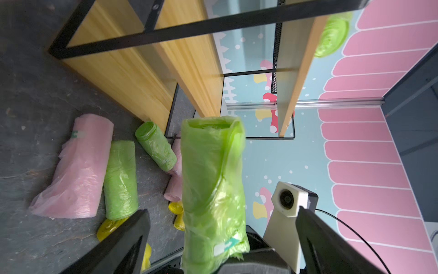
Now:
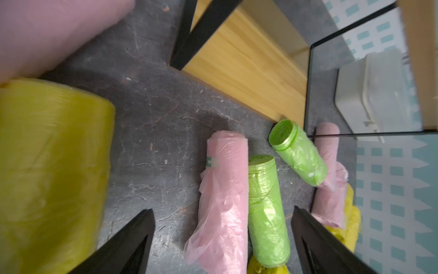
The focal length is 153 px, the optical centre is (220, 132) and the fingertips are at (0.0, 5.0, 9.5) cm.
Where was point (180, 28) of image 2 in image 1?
[64, 29]
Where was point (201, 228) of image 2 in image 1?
[56, 184]
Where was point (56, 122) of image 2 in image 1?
out of view
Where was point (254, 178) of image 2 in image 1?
[115, 153]
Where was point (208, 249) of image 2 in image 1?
[61, 198]
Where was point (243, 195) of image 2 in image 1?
[102, 160]
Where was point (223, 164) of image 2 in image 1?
[88, 135]
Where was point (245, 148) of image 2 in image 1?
[110, 128]
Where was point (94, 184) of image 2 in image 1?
out of view
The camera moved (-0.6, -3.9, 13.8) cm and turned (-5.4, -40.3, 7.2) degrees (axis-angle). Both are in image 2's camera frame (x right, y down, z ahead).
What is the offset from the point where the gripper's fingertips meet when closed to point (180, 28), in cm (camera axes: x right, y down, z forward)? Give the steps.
Same point in image 1: (64, 29)
Lens distortion: small, but non-square pixels can throw off triangulation
Depth by eye ≈ 17.4 cm
Right of the camera ≈ -4.6 cm
Down from the camera ≈ -11.1 cm
Offset = (right, down, depth) - fingertips = (-4.6, -11.1, 17.4) - (0.0, 5.0, 9.5) = (-4.6, -16.1, 7.9) cm
Would the fingertips close on that exact spot? no
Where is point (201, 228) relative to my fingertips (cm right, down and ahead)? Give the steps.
Same point in image 1: (56, 184)
Lens distortion: small
With the camera's turn undone = (56, 184) rotated by (5.4, 40.3, -7.2) degrees = (207, 163)
Shift in y = 163 - 228 = -65 px
Pixels from centre = 163 - 132 = 31 px
Depth = (focal length × move down - pixels from centre × move ahead) / shift = (153 × (-3.9) - 31 × 13.8) / (-65) = (-596.7 - 427.8) / (-65) = -1024.5 / (-65) = 15.8 cm
Right of the camera ≈ -2.0 cm
Down from the camera ≈ 9.3 cm
Offset = (right, down, depth) - fingertips = (-2.0, 9.3, 15.8) - (0.0, 5.0, 9.5) = (-2.0, 4.3, 6.3) cm
Would the fingertips close on that exact spot? no
